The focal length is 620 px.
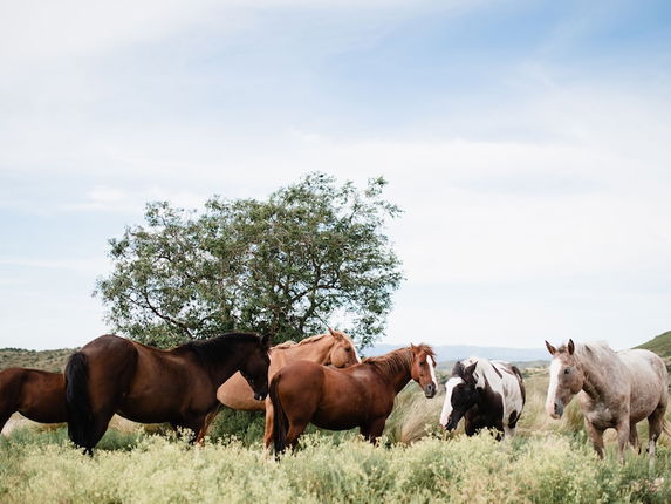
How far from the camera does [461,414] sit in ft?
31.9

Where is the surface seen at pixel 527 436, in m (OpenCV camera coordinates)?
(4.14, 3.98, 13.20)

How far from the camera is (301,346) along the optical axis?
12.2 meters

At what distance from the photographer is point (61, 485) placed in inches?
275

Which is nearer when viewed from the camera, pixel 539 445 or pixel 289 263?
pixel 539 445

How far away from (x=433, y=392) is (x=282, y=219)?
11.2m

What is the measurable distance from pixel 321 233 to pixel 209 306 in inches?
160

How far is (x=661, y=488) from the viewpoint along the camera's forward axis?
22.6ft

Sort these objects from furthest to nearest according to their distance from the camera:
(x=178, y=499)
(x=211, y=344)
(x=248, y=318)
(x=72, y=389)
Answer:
(x=248, y=318) > (x=211, y=344) > (x=72, y=389) > (x=178, y=499)

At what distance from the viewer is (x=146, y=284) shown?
20416mm

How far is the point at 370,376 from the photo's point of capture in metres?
9.79

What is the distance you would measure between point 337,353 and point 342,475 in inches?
182

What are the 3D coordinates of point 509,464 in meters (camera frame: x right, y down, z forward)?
(2.03, 2.48, 7.13)

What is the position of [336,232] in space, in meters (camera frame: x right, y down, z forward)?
(0.04, -0.60, 19.43)

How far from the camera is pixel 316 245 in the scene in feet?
62.6

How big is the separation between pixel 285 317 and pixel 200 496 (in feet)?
41.8

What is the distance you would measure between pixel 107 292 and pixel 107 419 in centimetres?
1189

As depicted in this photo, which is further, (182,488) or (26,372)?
(26,372)

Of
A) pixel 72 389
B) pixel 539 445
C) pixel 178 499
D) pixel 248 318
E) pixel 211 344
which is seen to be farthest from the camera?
pixel 248 318

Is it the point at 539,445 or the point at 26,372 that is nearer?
the point at 539,445

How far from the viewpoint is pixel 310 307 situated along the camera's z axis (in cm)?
1909

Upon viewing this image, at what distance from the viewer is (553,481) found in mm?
6507

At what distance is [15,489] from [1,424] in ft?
15.7
